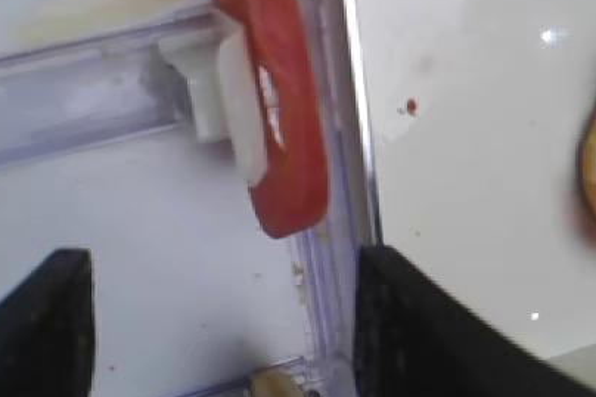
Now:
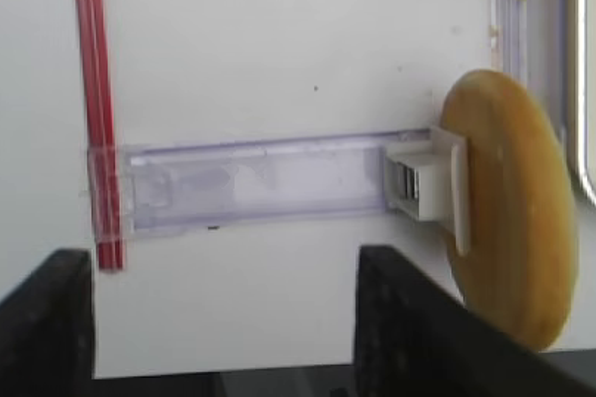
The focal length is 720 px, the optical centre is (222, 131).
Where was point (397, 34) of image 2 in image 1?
[195, 294]
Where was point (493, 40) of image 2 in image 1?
[299, 277]
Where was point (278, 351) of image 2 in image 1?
out of view
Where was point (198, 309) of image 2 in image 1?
out of view
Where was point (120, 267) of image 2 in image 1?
out of view
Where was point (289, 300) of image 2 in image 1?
out of view
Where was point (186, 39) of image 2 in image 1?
out of view
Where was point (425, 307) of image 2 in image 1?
on the gripper
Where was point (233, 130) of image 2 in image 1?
out of view
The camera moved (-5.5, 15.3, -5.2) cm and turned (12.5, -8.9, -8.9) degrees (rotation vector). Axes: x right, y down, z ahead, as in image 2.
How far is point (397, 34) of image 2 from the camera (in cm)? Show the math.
In image 1: (195, 294)
Lens distortion: small
Corrected for the turn = (195, 294) rotated by (-12.5, 8.9, 8.9) degrees = (270, 473)
Shift in y = 473 − 34 = 439 px
Pixels from centre = 473 − 131 = 342 px
Depth = (focal length × move down − pixels from centre × move ahead) ÷ shift = (720 × 15.3 − 342 × (-5.2)) ÷ 439 = (11016 − (-1778.4)) ÷ 439 = 12794.4 ÷ 439 = 29.1 cm
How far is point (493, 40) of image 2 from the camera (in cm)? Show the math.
In image 1: (299, 277)
Lens distortion: small
Corrected for the turn = (299, 277) rotated by (-12.5, 8.9, 8.9) degrees = (386, 478)
Shift in y = 478 − 40 = 438 px
Pixels from centre = 478 − 131 = 347 px
Depth = (focal length × move down − pixels from centre × move ahead) ÷ shift = (720 × 15.3 − 347 × (-5.2)) ÷ 438 = (11016 − (-1804.4)) ÷ 438 = 12820.4 ÷ 438 = 29.3 cm
